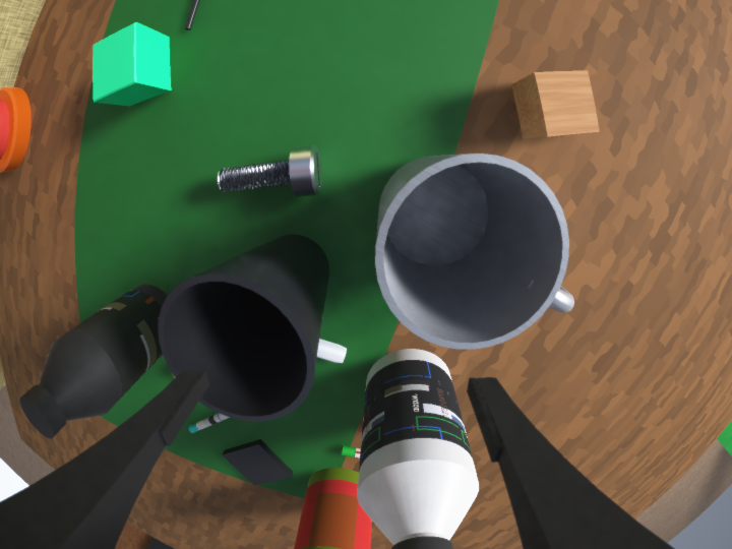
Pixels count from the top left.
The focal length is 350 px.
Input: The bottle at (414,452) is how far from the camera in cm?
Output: 15.5 cm
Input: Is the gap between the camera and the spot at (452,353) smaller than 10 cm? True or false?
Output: false
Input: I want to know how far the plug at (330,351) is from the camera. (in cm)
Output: 24.1 cm
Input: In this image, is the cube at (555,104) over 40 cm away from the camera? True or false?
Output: false
